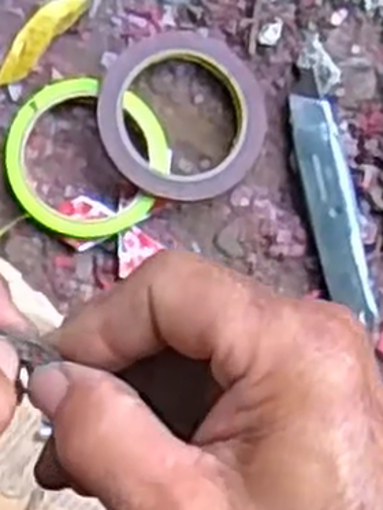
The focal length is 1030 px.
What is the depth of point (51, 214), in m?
0.613
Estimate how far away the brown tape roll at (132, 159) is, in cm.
63.2
